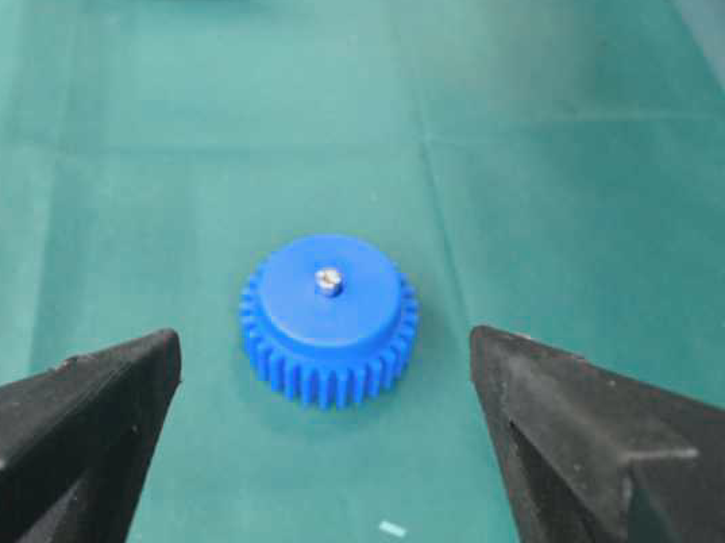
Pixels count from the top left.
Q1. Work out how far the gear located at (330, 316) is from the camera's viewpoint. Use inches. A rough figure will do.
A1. 17 inches

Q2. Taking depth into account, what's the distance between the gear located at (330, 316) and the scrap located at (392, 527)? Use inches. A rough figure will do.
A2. 4 inches

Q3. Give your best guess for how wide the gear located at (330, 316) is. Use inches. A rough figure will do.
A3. 3 inches

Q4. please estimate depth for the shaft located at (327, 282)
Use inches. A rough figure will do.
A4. 17 inches

